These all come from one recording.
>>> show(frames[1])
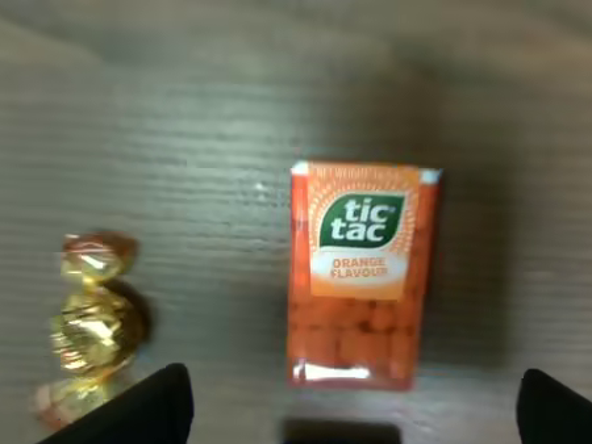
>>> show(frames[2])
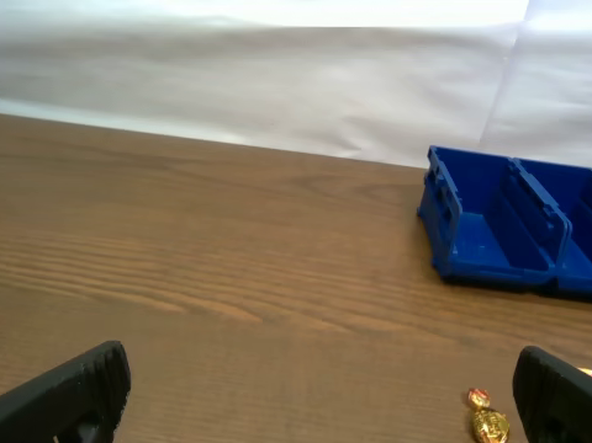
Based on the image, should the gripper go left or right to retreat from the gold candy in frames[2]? left
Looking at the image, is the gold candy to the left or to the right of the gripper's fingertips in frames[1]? left
